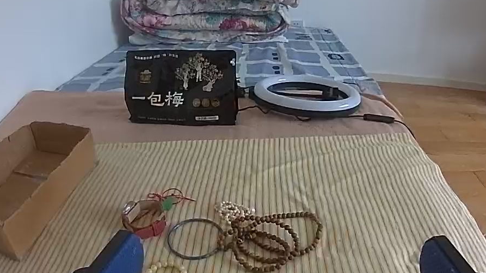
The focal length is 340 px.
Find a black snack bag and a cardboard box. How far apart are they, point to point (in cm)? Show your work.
Black snack bag: pixel (189, 88), depth ≈ 65.5 cm
Cardboard box: pixel (5, 200), depth ≈ 40.2 cm
Gap across the image ≈ 33.1 cm
Depth gap = 65.5 - 40.2 = 25.3 cm
Total distance = √(gap across the image² + depth gap²) = √(33.1² + 25.3²) = 41.7 cm
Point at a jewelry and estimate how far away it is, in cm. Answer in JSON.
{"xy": [159, 265], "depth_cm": 35.5}
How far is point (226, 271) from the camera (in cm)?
35.8
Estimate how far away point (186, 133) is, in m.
0.642
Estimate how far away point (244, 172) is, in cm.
52.9
